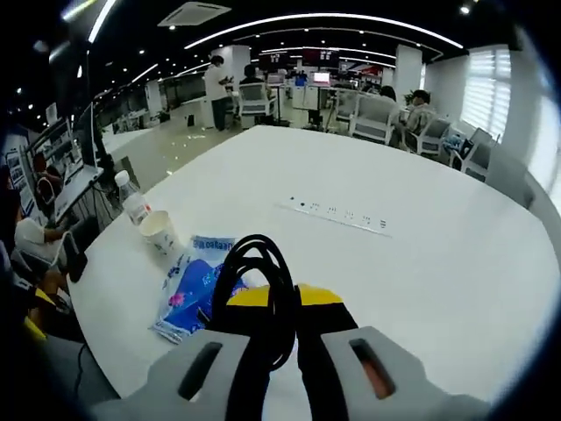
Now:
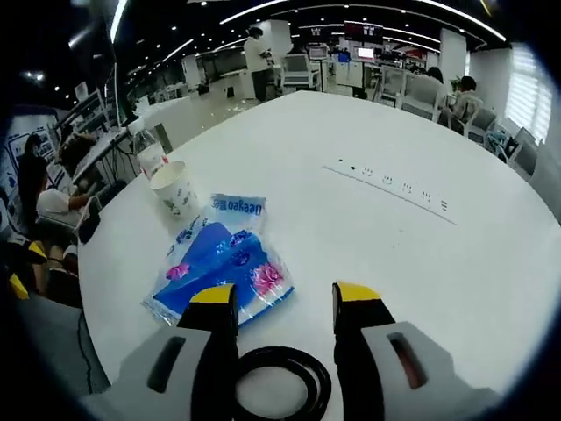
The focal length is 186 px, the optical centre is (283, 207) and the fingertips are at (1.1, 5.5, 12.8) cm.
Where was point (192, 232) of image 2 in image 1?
[179, 268]
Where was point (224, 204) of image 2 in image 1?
[203, 244]
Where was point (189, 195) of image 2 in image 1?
[174, 238]
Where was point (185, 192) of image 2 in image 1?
[171, 237]
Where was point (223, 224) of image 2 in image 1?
[204, 260]
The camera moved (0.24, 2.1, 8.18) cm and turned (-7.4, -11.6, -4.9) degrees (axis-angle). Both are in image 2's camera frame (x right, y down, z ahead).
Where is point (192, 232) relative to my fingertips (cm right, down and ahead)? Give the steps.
Same point in image 1: (179, 268)
Lens distortion: too large to triangulate
Depth ≈ 25.3 cm
Right of the camera ≈ -13.7 cm
Down from the camera ≈ 3.9 cm
Offset = (right, down, depth) − fingertips = (-13.7, 3.9, 25.3) − (1.1, 5.5, 12.8) = (-14.8, -1.6, 12.5) cm
Would the fingertips close on that exact spot? no
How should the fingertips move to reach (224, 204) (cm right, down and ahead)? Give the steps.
Same point in image 1: (203, 244)
Lens distortion: too large to triangulate
Depth ≈ 28.0 cm
Right of the camera ≈ -9.2 cm
Down from the camera ≈ -0.4 cm
Offset = (right, down, depth) − fingertips = (-9.2, -0.4, 28.0) − (1.1, 5.5, 12.8) = (-10.3, -5.9, 15.2) cm
Would the fingertips close on that exact spot? no
